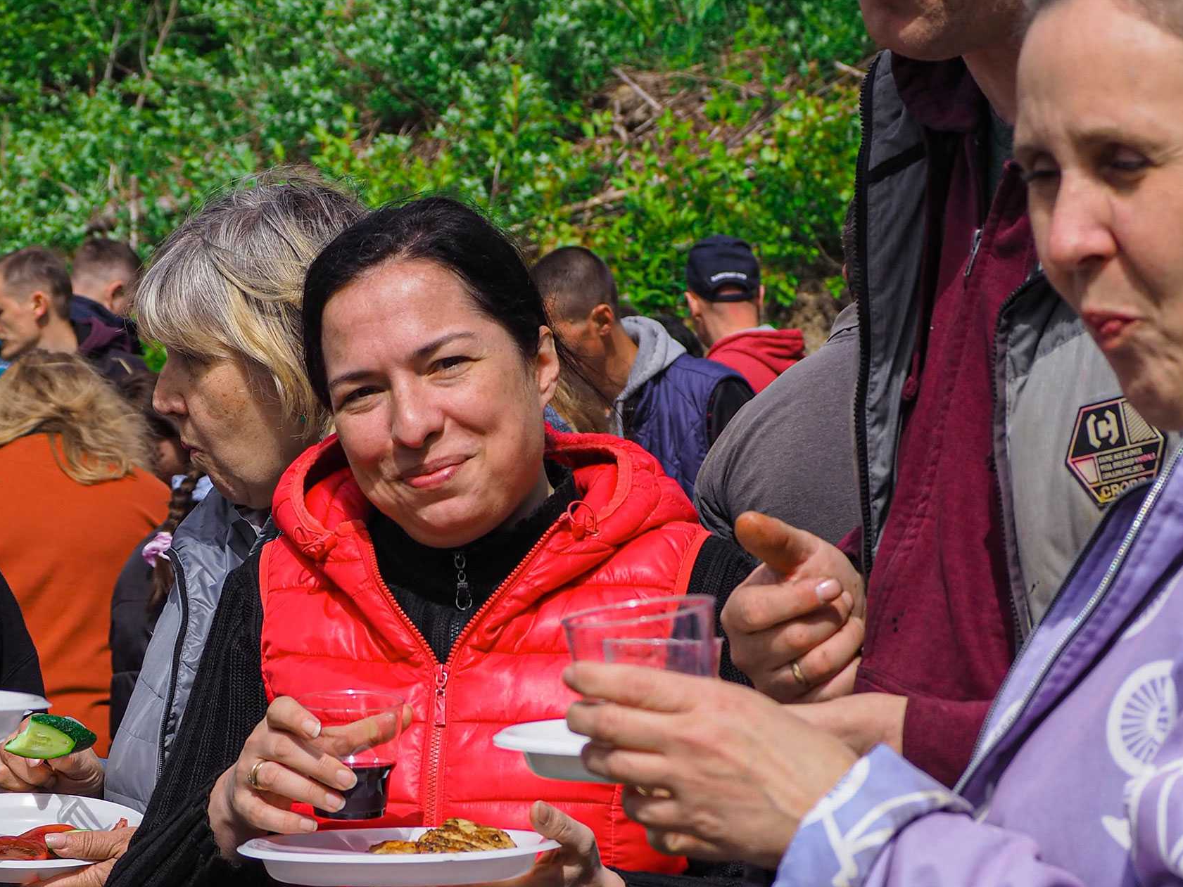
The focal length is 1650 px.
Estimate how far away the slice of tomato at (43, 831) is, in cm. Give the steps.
Opposite edges: (17, 841), (76, 828)
Physical size ≈ 11.0 cm
Size in pixels = √((76 - 17)² + (841 - 828)²) = 60 px
Distance from the camera = focal length × physical size / size in pixels = 1650 × 11.0 / 60 = 302.5 cm
